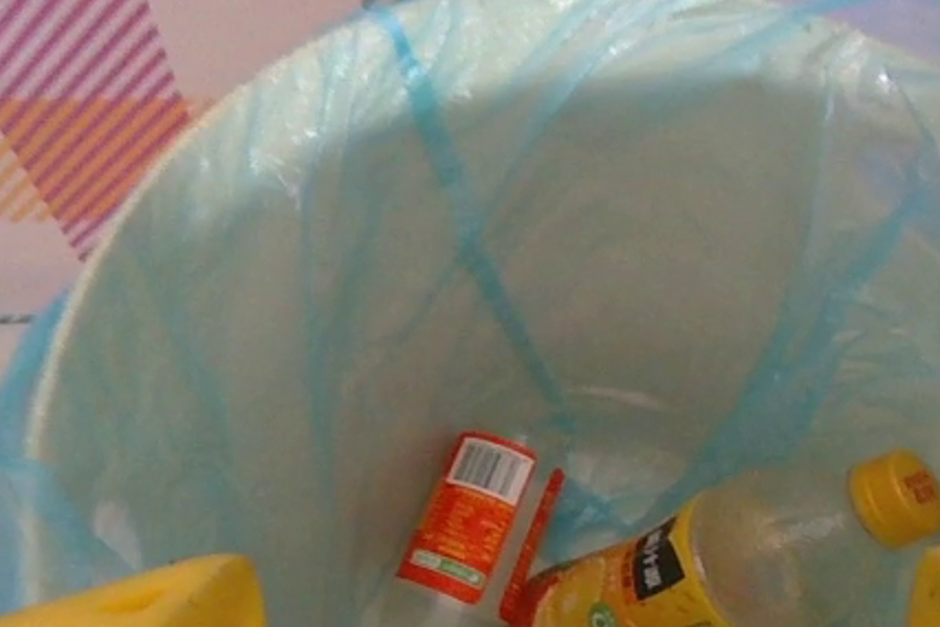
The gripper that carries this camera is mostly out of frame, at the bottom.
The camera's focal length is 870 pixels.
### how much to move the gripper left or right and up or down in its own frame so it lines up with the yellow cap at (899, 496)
Go 0.105 m to the right and 0.117 m down.

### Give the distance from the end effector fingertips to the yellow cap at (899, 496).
Looks like 0.219 m.

